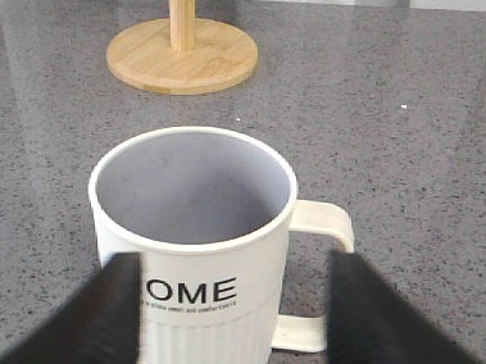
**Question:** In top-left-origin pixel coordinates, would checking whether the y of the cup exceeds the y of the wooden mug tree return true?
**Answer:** yes

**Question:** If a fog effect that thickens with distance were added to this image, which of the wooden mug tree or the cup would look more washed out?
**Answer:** the wooden mug tree

